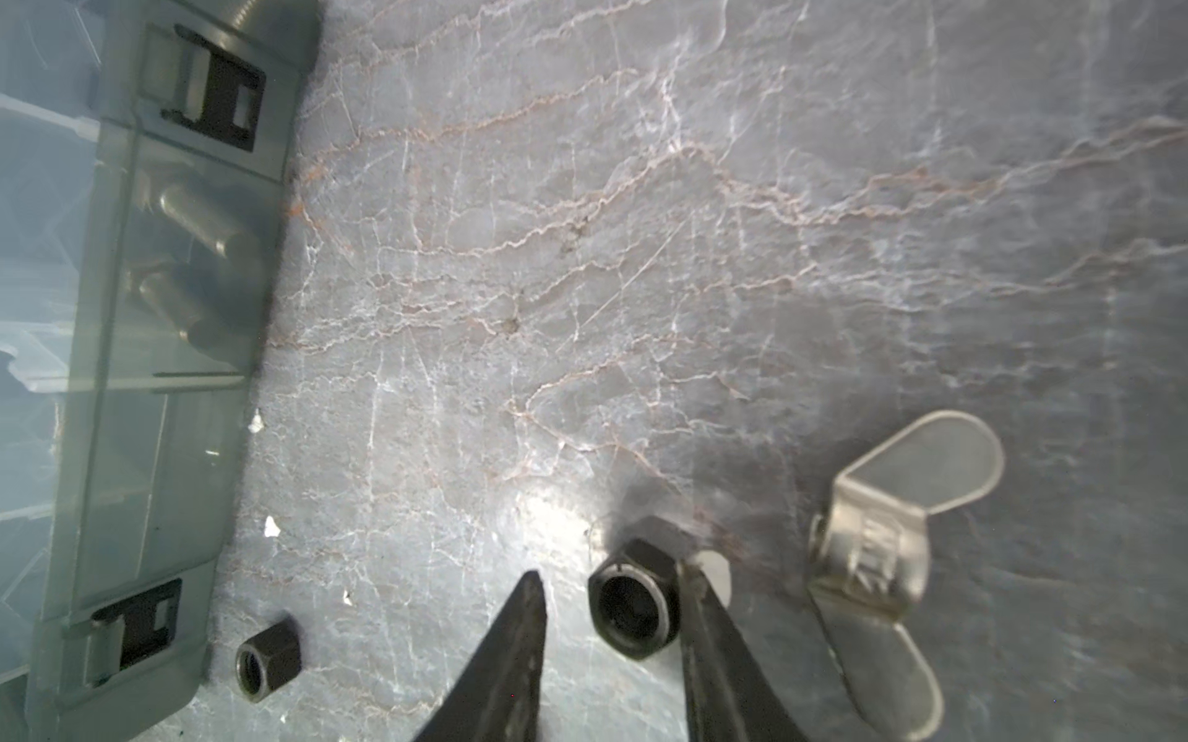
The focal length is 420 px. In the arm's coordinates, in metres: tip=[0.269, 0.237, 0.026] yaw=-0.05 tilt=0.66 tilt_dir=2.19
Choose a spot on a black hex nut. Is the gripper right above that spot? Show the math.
Black hex nut: at (633, 583)
Where the gripper would land: (610, 588)
Offset right in the image ≈ 0.004 m
Offset up in the image ≈ -0.001 m
Image right, in the arm's axes = (cos(yaw), sin(yaw)) = (cos(-0.05), sin(-0.05)) = (0.999, -0.050)
Image up, in the arm's axes = (-sin(yaw), cos(yaw)) = (0.050, 0.999)
Move = offset right × image right + offset up × image up = 0.004 × (0.999, -0.050) + (-0.001) × (0.050, 0.999) = (0.004, -0.001) m
New position = tip + move = (0.269, 0.237) + (0.004, -0.001) = (0.273, 0.236) m
Distance to move = √(0.004² + (-0.001)²) = 0.004 m
Lined up (within 0.02 m)? 0.004 < 0.02, so yes
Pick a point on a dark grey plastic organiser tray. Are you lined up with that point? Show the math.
Dark grey plastic organiser tray: at (204, 68)
Where the gripper would land: (610, 588)
Offset right in the image ≈ -0.126 m
Offset up in the image ≈ 0.136 m
Image right, in the arm's axes = (cos(yaw), sin(yaw)) = (cos(-0.05), sin(-0.05)) = (0.999, -0.050)
Image up, in the arm's axes = (-sin(yaw), cos(yaw)) = (0.050, 0.999)
Move = offset right × image right + offset up × image up = -0.126 × (0.999, -0.050) + 0.136 × (0.050, 0.999) = (-0.119, 0.142) m
New position = tip + move = (0.269, 0.237) + (-0.119, 0.142) = (0.150, 0.379) m
Distance to move = √((-0.119)² + 0.142²) = 0.185 m
Lined up (within 0.02 m)? 0.185 ≥ 0.02, so no
